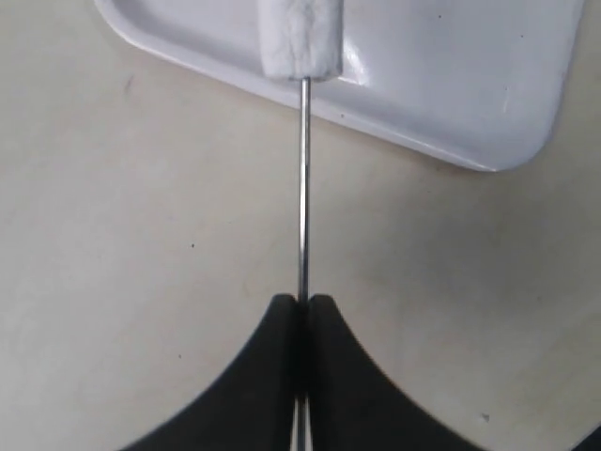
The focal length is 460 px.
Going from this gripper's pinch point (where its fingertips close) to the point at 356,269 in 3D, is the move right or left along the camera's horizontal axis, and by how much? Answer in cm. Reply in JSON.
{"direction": "right", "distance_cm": 2.2}

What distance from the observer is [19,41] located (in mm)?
173

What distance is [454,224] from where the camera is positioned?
201 mm

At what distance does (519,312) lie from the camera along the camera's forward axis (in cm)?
20.4

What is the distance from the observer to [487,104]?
0.205m

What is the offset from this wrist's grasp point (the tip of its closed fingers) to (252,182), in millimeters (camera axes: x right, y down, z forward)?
(-21, -41, 66)

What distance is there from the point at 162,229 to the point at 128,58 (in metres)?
0.067

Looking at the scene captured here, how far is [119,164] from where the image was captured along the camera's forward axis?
0.177 metres

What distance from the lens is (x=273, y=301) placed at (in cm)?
11.2

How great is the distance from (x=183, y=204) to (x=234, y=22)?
0.248ft

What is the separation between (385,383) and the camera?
0.078 m

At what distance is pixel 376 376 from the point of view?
8.0 centimetres

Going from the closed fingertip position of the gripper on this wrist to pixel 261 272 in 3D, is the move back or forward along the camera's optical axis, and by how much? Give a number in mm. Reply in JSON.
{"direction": "forward", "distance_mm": 65}

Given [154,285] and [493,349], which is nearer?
[154,285]

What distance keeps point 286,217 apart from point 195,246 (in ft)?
0.124

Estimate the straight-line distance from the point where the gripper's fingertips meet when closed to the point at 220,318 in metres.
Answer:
0.070

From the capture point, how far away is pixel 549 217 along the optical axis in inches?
8.25

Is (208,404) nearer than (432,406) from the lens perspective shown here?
Yes

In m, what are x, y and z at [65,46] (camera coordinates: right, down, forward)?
(-0.088, -0.059, 0.176)

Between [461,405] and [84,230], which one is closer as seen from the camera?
[84,230]

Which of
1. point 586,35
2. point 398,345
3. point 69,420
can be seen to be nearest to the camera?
point 69,420

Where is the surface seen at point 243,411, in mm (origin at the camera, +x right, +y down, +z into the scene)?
(-8, 30, 68)

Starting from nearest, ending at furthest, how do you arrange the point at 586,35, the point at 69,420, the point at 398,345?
1. the point at 69,420
2. the point at 398,345
3. the point at 586,35

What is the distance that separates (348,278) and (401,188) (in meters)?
0.045

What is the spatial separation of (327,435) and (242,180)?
13.1 centimetres

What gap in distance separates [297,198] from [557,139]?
0.407ft

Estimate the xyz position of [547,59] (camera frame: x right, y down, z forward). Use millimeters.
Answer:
(113, -66, 212)
